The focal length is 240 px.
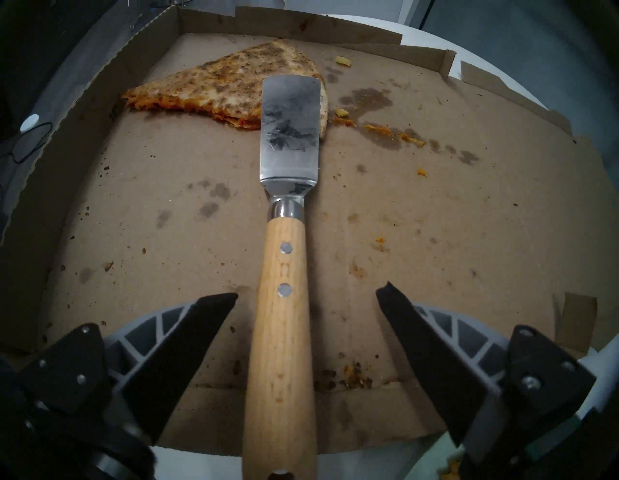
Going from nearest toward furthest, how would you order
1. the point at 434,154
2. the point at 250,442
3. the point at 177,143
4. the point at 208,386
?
the point at 250,442
the point at 208,386
the point at 177,143
the point at 434,154

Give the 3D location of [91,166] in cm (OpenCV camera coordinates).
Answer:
(-17.4, -5.5, 16.2)

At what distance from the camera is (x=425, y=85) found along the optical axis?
1.004ft

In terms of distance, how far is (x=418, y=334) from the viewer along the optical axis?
8.1 centimetres

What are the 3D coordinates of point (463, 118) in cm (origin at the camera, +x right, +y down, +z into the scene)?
(21.1, -15.7, 28.4)

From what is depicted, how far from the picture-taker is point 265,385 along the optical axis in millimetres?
74

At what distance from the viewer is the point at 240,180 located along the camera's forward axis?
17.8 centimetres

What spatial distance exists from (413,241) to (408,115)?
16.8 cm

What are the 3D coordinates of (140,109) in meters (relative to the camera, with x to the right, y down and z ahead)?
(-0.156, -0.117, 0.195)

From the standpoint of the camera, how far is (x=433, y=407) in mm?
126

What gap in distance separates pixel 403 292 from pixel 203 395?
13.8 centimetres

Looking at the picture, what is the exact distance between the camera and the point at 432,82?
1.038 ft

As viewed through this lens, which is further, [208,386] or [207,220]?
[207,220]

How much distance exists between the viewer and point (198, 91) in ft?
0.662

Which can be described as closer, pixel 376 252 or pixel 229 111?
pixel 376 252

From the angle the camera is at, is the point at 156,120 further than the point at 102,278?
Yes

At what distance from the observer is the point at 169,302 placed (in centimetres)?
13.1

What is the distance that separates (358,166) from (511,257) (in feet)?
0.540

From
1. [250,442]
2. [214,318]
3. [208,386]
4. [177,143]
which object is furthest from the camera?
[177,143]

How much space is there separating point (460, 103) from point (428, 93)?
0.181ft

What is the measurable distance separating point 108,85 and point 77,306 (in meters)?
0.187

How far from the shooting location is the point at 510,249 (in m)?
0.195

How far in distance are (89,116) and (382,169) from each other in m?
0.254
